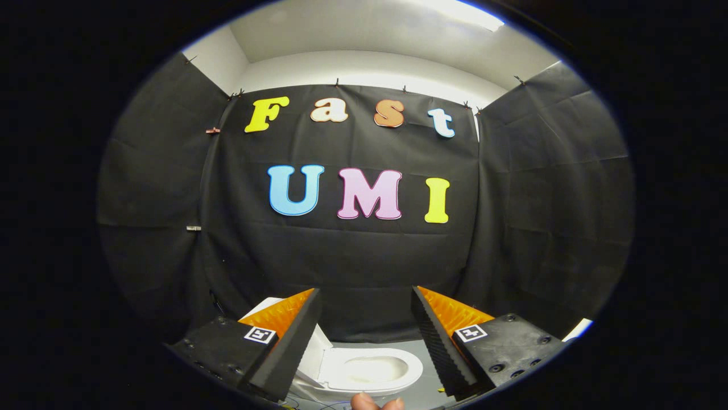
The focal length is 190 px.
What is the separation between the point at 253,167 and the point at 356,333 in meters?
1.402

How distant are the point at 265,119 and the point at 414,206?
1181 millimetres

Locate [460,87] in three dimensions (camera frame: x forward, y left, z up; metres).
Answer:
(1.225, -0.885, 1.384)

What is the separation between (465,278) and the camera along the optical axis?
3.464ft

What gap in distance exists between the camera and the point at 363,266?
38.60 inches

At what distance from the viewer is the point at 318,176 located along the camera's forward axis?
0.993 m

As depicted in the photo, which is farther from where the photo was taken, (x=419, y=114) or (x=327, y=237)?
(x=419, y=114)

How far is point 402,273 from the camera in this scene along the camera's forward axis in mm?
1010

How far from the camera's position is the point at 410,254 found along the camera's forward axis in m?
1.019

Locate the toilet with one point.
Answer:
(369, 373)

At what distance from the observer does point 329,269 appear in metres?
0.959

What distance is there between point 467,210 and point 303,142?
3.734 feet

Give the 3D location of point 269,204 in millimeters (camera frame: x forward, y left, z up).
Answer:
(943, 558, 51)

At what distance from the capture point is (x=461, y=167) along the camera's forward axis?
1098mm

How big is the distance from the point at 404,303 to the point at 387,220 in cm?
61.2

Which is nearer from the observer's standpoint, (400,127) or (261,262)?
(261,262)

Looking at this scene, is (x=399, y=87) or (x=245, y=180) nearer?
(x=245, y=180)

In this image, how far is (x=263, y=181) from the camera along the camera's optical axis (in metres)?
0.946
